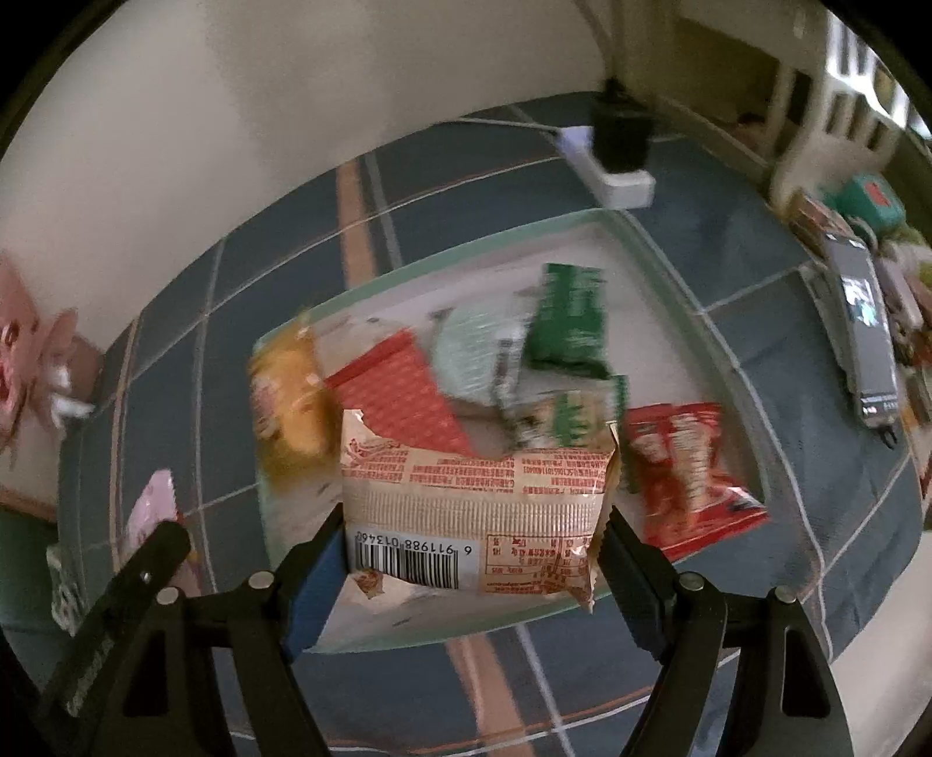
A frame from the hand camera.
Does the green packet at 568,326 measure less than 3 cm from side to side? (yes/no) No
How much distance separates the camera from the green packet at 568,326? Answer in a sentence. The camera's distance to the green packet at 568,326 comes out to 20.2 cm.
